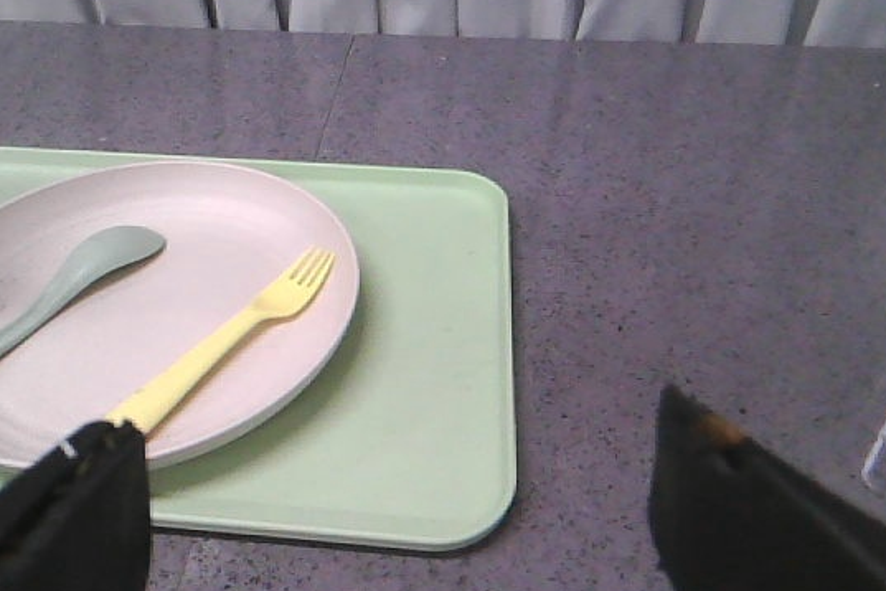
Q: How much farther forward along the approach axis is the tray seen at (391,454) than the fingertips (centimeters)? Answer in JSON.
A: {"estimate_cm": 20.5}
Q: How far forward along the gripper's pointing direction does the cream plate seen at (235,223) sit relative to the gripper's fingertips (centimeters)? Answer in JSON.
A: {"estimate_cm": 35.6}
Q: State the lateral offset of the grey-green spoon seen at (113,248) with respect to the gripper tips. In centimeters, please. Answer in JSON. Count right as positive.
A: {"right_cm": -15.1}
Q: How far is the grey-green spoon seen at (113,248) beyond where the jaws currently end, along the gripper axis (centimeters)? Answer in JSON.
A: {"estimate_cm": 32.1}
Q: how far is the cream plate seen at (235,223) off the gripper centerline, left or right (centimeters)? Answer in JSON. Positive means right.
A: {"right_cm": -9.0}
